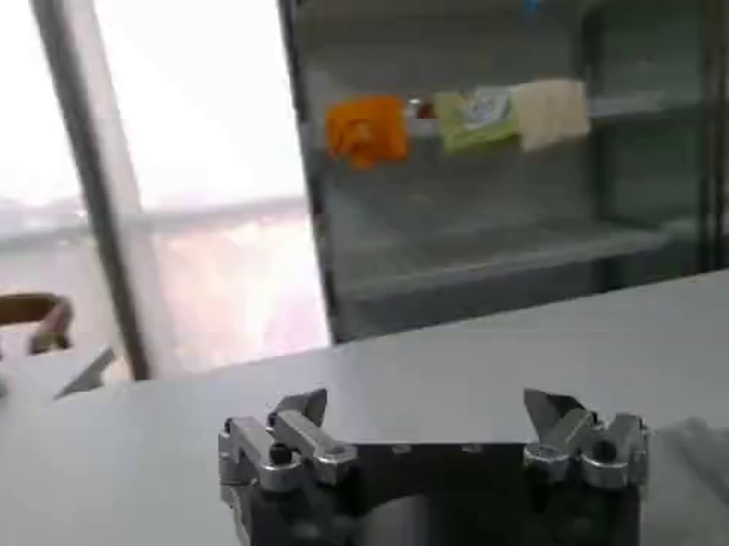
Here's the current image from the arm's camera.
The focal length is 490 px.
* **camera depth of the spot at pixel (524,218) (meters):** 1.58
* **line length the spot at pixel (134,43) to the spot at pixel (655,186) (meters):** 1.70
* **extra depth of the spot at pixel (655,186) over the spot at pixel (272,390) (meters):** 0.97
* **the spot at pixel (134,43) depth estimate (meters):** 1.58
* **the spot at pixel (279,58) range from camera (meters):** 1.58
